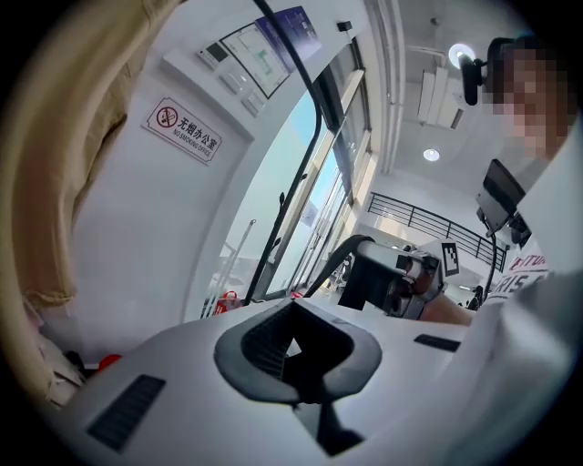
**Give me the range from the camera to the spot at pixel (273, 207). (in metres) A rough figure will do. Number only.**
1.3

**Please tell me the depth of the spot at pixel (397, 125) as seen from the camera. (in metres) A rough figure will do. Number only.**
2.6

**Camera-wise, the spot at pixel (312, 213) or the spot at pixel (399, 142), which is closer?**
spot at pixel (312, 213)

